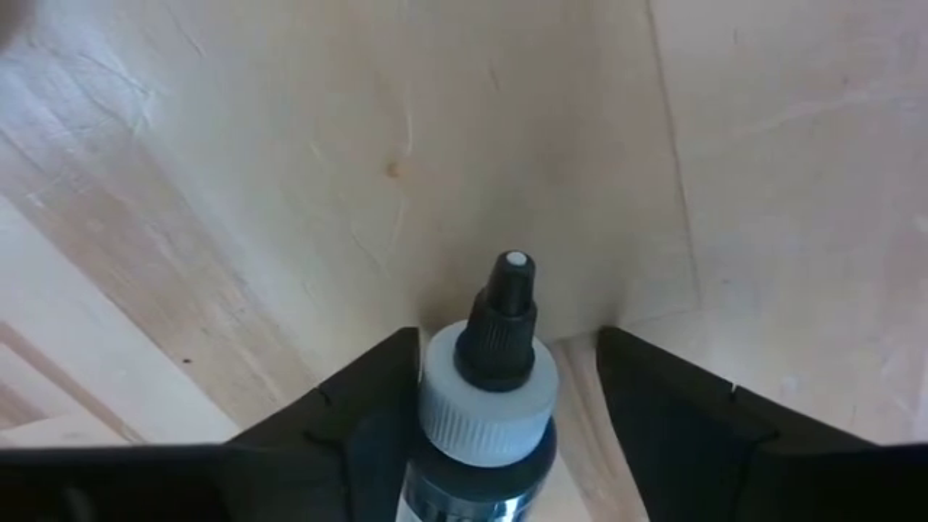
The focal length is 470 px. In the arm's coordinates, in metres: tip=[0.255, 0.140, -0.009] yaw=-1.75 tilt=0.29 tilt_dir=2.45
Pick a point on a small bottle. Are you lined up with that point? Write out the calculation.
Small bottle: pixel (485, 448)
Going straight down, the gripper lands at: (511, 344)
Offset right in the image ≈ -0.003 m
Offset up in the image ≈ 0.004 m
Image right, in the arm's axes = (cos(yaw), sin(yaw)) = (cos(-1.75), sin(-1.75)) = (-0.178, -0.984)
Image up, in the arm's axes = (-sin(yaw), cos(yaw)) = (0.984, -0.178)
Move = offset right · image right + offset up · image up = -0.003 · (-0.178, -0.984) + 0.004 · (0.984, -0.178) = (0.004, 0.002) m
Target = tip + move = (0.255, 0.140) + (0.004, 0.002) = (0.259, 0.142) m
Length of the move = √(0.004² + 0.002²) = 0.004 m
Lined up (within 0.02 m)? 0.004 < 0.02, so yes
